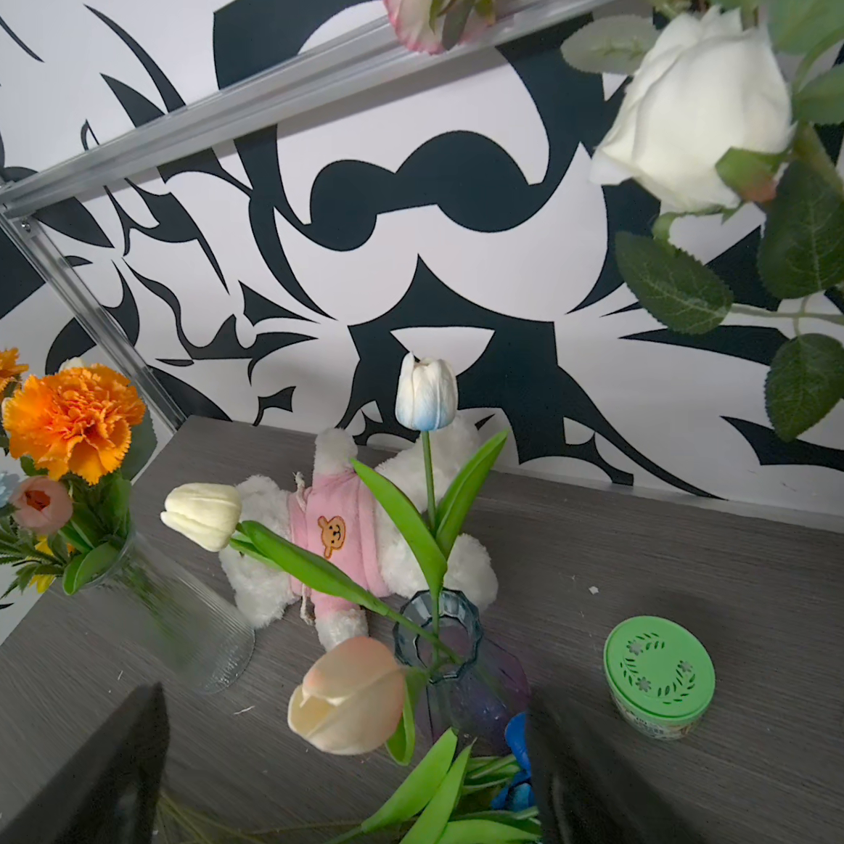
If the camera had to dodge the pink tulip at column 41, row 501, which way should it dodge, left or right?
Answer: Right.
Measuring sideways from the green-lidded jar, which edge of the frame, left or right, could a ruler reach in the shortest distance?
Answer: Right.
With sorted(objs, key=lambda o: o.x), would the green-lidded jar appear after or before a detection at the image's centre column?
Answer: After.
On a slide of this picture viewed from its printed side, which way from the pink tulip at column 41, row 501 is the cream tulip at column 345, row 700, left or right?
Answer: Right.
Once the picture is rotated 180 degrees, which would have the larger top-origin y pixel value, the green-lidded jar or the plush bunny?
Answer: The plush bunny.
